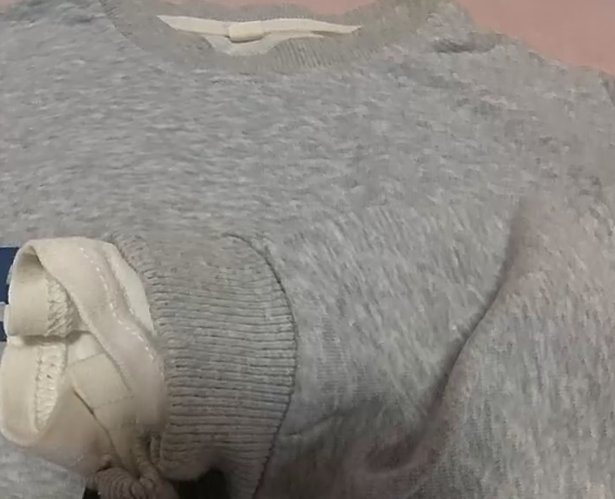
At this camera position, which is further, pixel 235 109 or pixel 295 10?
pixel 295 10

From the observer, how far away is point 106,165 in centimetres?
16.8

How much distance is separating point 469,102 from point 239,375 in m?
0.15

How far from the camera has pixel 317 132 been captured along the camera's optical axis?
0.599 ft

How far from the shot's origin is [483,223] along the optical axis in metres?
0.16

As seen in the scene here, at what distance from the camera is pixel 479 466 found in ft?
0.37

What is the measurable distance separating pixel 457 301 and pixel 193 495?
87mm

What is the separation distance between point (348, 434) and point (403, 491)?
19 mm

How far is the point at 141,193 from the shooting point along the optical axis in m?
0.16

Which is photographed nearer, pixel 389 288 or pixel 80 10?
pixel 389 288

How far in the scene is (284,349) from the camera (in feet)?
0.37

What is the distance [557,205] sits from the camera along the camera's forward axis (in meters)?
0.17

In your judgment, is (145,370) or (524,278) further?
(524,278)

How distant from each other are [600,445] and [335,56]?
16.5 cm

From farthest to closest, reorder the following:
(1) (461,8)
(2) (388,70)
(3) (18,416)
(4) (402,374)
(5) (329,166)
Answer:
(1) (461,8)
(2) (388,70)
(5) (329,166)
(4) (402,374)
(3) (18,416)

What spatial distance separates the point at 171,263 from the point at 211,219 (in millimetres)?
50

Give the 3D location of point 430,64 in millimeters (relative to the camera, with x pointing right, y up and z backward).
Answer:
(53, 76, -209)

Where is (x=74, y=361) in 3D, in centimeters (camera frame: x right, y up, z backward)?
(-4.3, -2.0, -9.1)

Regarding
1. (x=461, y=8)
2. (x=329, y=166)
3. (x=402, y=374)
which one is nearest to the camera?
(x=402, y=374)

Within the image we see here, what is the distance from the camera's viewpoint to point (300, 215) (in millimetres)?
159

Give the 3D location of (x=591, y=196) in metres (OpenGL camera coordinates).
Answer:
(0.105, 0.024, -0.178)

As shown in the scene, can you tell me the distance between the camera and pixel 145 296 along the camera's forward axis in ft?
0.33
